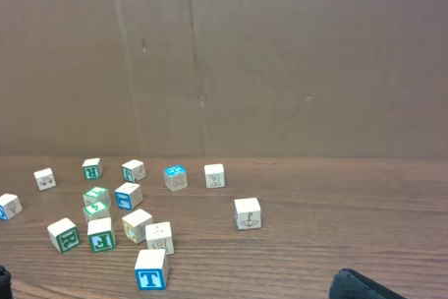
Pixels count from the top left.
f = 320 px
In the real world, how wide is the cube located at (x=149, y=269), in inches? ~1.4 inches
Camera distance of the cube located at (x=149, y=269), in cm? ~33.1 centimeters
